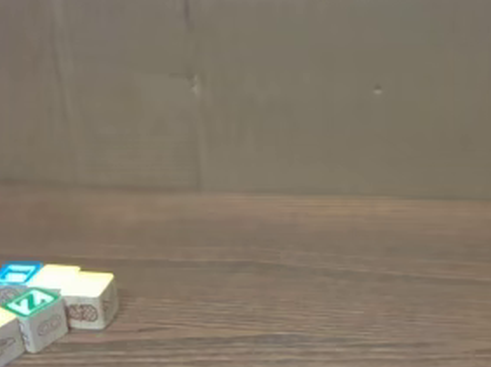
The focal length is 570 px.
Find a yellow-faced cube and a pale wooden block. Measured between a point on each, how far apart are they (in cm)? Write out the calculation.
Yellow-faced cube: at (89, 294), depth ≈ 40.4 cm
Pale wooden block: at (35, 306), depth ≈ 39.0 cm
Difference across the image ≈ 3.3 cm
Depth difference = 40.4 − 39.0 = 1.4 cm
Total distance = √(difference across the image² + depth difference²) = √(3.3² + 1.4²) = 3.6 cm
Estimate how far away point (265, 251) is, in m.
0.520
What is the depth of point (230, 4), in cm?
55.9
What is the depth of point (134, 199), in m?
0.629
